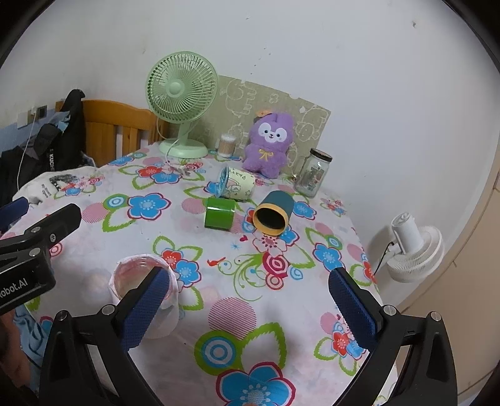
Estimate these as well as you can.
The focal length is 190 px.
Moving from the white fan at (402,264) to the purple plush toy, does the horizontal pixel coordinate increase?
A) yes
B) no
B)
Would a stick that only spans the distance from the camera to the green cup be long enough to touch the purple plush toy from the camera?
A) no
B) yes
A)
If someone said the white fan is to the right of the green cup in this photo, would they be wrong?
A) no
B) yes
A)
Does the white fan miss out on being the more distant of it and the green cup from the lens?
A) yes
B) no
B)
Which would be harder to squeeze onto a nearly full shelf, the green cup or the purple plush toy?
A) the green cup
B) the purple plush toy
B)
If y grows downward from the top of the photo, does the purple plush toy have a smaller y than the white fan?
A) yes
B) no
A)
